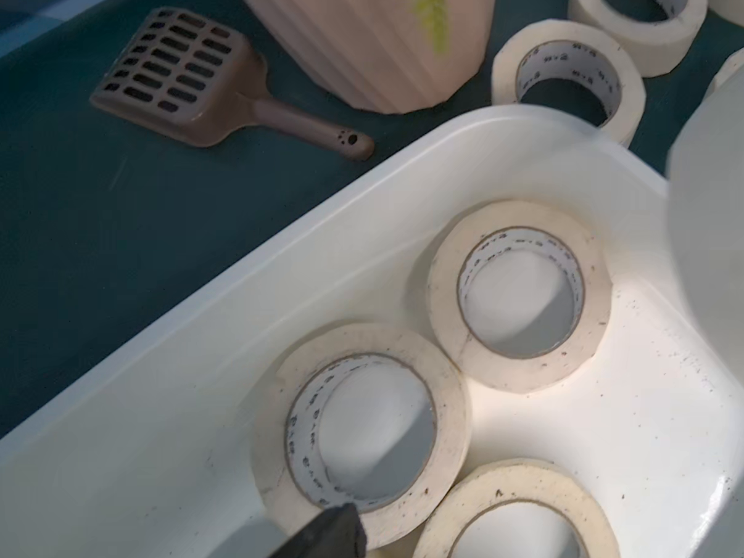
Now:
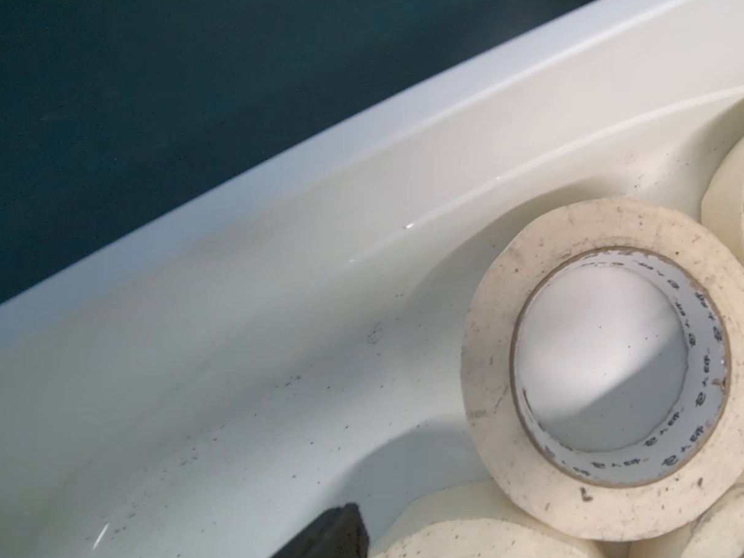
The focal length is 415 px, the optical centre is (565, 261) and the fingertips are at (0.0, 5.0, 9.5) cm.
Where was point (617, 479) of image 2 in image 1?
[373, 506]
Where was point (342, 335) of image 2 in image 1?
[182, 467]
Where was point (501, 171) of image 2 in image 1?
[261, 330]
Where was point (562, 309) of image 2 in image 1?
[350, 403]
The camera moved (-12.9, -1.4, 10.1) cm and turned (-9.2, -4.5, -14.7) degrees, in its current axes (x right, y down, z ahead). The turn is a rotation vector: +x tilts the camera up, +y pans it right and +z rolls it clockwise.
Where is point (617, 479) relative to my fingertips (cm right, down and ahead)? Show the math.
Same point in image 1: (373, 506)
Lens distortion: small
With the camera's turn undone = (373, 506) rotated by (9.2, 4.5, 14.7) degrees = (380, 372)
Parallax in x = 380 - 617 = -237 px
Pixels from centre = 380 - 565 = -185 px
Depth = (focal length * move right - pixels from centre * move ahead) / parallax = (415 * (-12.9) - (-185) * 10.1) / (-237) = (-5353.5 - (-1868.5)) / (-237) = -3485 / (-237) = 14.7 cm
Right of the camera ≈ 1.8 cm
Down from the camera ≈ 7.2 cm
Offset = (right, down, depth) - fingertips = (1.8, 7.2, 14.7) - (0.0, 5.0, 9.5) = (1.8, 2.2, 5.2) cm
Would closing now pinch that exact spot? no
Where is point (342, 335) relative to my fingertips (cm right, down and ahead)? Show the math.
Same point in image 1: (182, 467)
Lens distortion: small
With the camera's turn undone = (182, 467) rotated by (9.2, 4.5, 14.7) degrees = (226, 293)
Parallax in x = 226 - 342 = -116 px
Pixels from centre = 226 - 565 = -339 px
Depth = (focal length * move right - pixels from centre * move ahead) / parallax = (415 * (-12.9) - (-339) * 10.1) / (-116) = (-5353.5 - (-3423.9)) / (-116) = -1929.6 / (-116) = 16.6 cm
Right of the camera ≈ -9.0 cm
Down from the camera ≈ 2.8 cm
Offset = (right, down, depth) - fingertips = (-9.0, 2.8, 16.6) - (0.0, 5.0, 9.5) = (-9.0, -2.2, 7.1) cm
Would closing now pinch that exact spot? no
